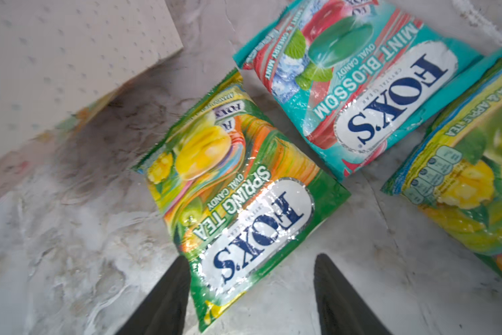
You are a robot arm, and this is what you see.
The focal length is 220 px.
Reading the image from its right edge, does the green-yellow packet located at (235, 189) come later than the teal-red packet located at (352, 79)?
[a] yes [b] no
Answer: a
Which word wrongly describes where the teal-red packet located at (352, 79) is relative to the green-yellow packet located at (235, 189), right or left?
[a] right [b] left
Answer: b
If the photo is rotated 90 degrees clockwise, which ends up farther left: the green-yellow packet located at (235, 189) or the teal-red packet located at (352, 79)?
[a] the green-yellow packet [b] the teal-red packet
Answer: a
